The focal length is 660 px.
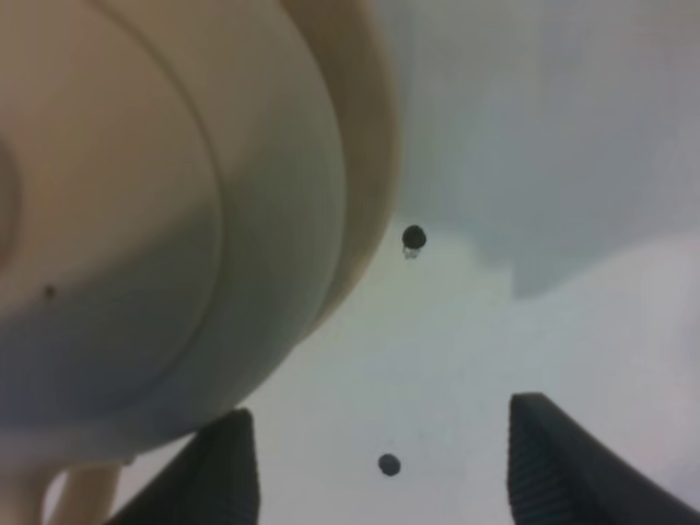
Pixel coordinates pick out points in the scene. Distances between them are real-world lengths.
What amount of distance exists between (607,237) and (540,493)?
0.228ft

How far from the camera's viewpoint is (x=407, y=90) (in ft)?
0.46

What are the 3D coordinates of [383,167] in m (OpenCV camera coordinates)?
(0.008, -0.022, 0.143)

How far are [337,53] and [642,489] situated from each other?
9.7 centimetres

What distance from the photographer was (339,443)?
0.16 m

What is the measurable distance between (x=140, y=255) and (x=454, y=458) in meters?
0.11

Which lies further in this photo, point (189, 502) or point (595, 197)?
point (595, 197)

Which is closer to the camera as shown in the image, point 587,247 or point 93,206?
point 93,206

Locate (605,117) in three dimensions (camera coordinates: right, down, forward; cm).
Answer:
(5.4, -3.2, 14.0)

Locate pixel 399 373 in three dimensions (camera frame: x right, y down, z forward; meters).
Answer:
(0.012, 0.025, 0.157)

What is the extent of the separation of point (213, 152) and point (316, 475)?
0.11 metres

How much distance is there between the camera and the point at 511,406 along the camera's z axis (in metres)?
0.11

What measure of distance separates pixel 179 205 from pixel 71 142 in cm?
1.3

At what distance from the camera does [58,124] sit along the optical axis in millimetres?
71

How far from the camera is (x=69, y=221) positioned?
7.4 cm

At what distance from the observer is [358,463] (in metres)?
0.16

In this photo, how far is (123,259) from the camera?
0.249 ft

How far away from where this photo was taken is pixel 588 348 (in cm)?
15.5

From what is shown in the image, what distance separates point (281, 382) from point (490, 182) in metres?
0.07

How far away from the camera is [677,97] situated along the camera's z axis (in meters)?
0.14

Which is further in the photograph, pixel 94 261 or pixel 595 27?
pixel 595 27
